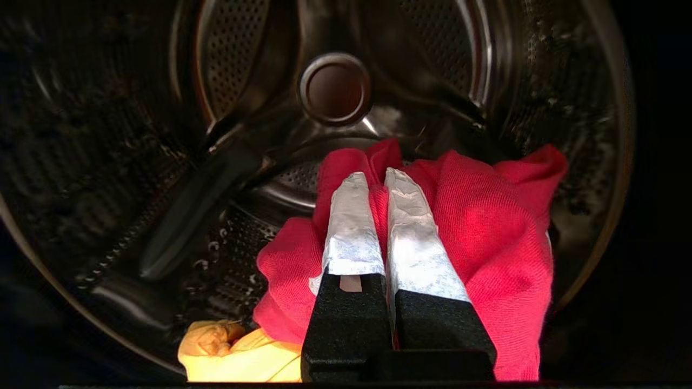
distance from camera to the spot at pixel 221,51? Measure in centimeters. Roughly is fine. 58 cm, roughly.
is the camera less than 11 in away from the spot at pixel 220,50 no
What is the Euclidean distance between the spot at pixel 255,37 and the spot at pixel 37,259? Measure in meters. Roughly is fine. Around 0.45 m.
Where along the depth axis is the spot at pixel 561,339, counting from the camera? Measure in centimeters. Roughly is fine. Around 25 cm.
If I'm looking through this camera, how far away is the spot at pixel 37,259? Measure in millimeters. 259 mm from the camera.
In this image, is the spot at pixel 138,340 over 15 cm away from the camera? yes
